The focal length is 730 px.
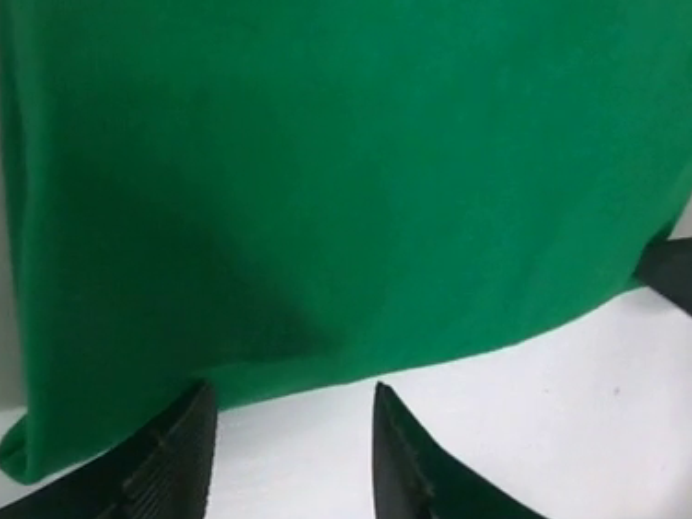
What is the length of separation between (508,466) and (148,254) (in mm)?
215

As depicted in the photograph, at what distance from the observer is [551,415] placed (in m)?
0.303

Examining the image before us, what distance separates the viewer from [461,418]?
0.256 meters

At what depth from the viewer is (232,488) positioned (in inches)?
7.62

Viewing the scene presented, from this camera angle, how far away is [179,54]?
12.0 cm

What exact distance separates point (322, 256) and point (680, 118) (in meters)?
0.134

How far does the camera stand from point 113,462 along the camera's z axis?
98mm

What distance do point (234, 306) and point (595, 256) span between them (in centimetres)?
13.5

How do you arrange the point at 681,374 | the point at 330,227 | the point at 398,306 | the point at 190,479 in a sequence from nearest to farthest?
the point at 190,479 → the point at 330,227 → the point at 398,306 → the point at 681,374

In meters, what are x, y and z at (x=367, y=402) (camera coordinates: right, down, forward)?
(0.006, 0.043, 0.216)

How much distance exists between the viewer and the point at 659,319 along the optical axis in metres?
0.333

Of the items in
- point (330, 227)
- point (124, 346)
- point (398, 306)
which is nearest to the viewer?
point (124, 346)

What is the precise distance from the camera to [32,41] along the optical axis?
0.107 metres

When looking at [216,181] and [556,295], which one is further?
[556,295]

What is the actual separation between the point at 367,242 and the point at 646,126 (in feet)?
0.339

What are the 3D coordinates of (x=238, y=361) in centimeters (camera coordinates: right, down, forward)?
(-2.4, 2.2, 15.6)

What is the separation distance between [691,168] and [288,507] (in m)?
0.174

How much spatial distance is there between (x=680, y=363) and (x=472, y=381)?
0.600ft

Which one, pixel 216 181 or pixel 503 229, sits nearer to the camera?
pixel 216 181

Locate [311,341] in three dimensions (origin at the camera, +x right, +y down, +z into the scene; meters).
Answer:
(-0.008, 0.019, 0.167)

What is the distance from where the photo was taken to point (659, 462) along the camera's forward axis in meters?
0.432

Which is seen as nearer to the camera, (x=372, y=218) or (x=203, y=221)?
(x=203, y=221)

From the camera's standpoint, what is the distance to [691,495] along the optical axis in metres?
0.518
